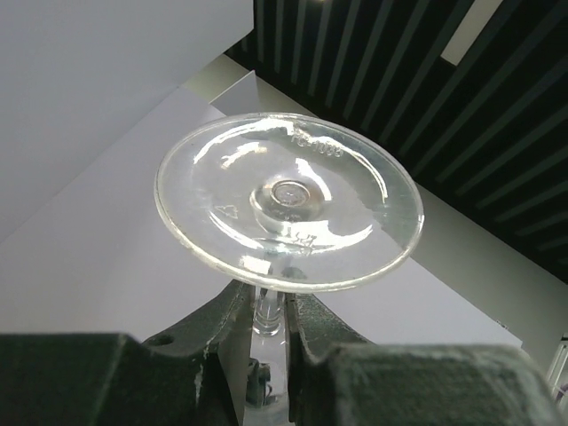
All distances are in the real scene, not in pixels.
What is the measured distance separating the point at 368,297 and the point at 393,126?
5.571ft

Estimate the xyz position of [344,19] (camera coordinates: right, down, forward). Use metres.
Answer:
(0.294, -1.024, 1.789)

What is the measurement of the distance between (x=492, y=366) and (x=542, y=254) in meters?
2.784

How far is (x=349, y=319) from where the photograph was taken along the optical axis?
73.2 centimetres

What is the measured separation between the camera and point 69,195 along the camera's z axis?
0.763m

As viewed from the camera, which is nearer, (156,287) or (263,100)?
(156,287)

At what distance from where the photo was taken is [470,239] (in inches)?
92.01

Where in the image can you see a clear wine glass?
(288, 209)

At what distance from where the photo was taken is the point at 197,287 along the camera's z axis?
2.333ft

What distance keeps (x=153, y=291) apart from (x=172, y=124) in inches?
15.87

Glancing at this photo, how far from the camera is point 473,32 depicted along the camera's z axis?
1.448 metres

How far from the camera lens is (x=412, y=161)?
7.754 feet

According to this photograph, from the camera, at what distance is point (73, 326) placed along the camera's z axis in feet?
2.191

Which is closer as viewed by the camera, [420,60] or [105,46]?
[105,46]

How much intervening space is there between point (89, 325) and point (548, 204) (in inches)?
88.73

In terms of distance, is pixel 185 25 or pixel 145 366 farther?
pixel 185 25

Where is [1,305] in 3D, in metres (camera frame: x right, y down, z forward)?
(-0.567, 0.177, 0.673)

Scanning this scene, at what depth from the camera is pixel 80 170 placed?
78.0cm
